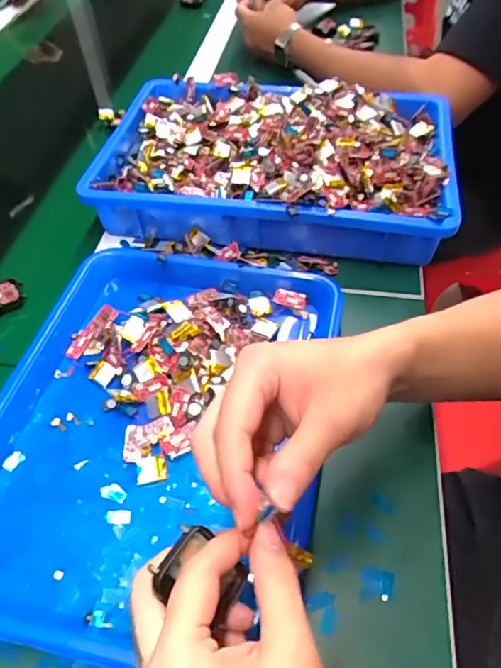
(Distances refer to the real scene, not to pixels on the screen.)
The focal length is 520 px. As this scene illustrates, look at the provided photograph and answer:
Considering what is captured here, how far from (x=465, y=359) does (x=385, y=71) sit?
0.48 meters

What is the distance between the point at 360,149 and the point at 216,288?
19.4cm

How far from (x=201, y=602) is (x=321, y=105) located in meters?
0.52

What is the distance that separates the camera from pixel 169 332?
441mm

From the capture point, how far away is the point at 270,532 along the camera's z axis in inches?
9.83

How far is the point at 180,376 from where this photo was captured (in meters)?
0.41

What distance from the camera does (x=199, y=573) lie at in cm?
22.8

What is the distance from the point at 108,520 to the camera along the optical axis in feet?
1.18

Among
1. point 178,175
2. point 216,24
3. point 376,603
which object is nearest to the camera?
point 376,603

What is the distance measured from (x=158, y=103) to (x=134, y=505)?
1.563 feet

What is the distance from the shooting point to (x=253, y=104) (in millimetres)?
619

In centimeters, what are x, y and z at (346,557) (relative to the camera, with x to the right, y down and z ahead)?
(6.5, 15.1, 35.1)

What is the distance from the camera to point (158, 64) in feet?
3.54

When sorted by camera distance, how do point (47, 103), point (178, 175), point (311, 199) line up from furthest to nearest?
point (47, 103) → point (178, 175) → point (311, 199)

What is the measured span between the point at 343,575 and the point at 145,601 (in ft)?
0.51

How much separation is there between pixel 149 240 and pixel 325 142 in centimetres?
20.7

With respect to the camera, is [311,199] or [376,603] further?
[311,199]

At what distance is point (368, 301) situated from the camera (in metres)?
0.51

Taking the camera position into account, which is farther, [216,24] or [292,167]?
[216,24]

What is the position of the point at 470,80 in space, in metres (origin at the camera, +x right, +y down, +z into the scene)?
(0.252, -0.292, 0.597)

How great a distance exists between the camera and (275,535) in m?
0.25

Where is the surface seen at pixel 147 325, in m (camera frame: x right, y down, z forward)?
(-0.090, -0.007, 0.456)
